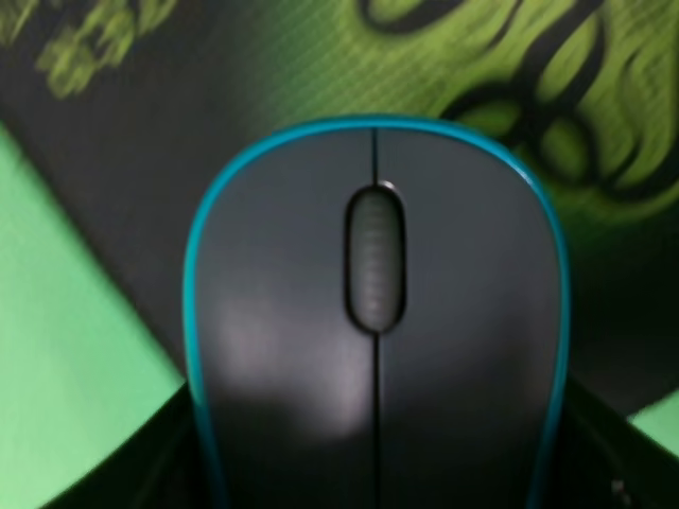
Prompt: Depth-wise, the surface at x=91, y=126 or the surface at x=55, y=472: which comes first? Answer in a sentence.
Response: The surface at x=91, y=126 is the nearer one.

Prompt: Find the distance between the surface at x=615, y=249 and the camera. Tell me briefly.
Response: Roughly 7.9 in from the viewpoint.

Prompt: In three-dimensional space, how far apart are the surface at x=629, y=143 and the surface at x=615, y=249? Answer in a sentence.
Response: The distance is about 1.3 in.

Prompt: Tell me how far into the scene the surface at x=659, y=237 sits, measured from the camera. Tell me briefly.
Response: 7.8 in or so.

